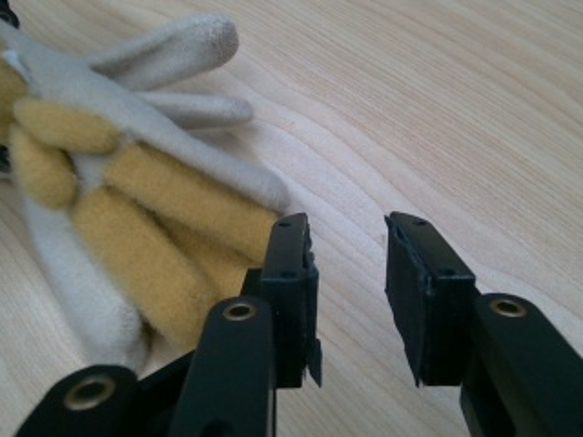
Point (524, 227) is 0.0 cm above the table.
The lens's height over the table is 15.7 cm.
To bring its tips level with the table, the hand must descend 5.4 cm.
